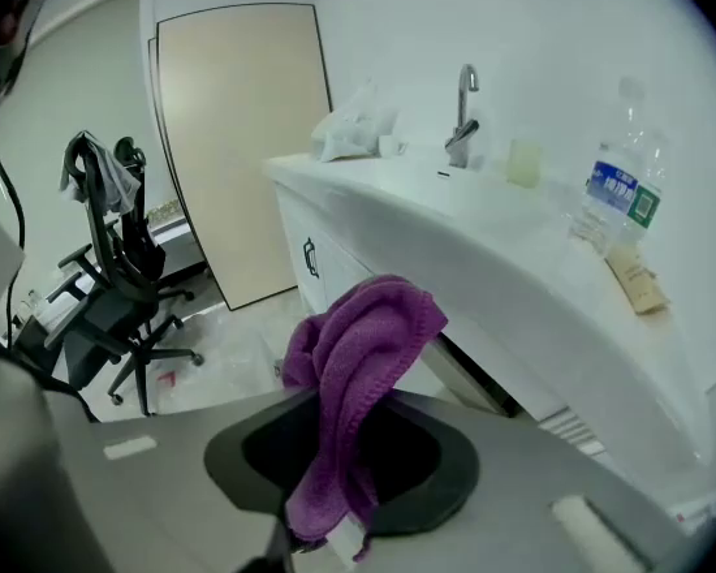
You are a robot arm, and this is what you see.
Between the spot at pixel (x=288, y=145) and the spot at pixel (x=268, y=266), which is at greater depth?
The spot at pixel (x=268, y=266).

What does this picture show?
A gripper holds a purple cloth in front of a white sink counter with a tap and a plastic bottle, with an office chair and a pale door panel in the background.

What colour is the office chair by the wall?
Black

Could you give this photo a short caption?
Gripper holding a cloth near a sink

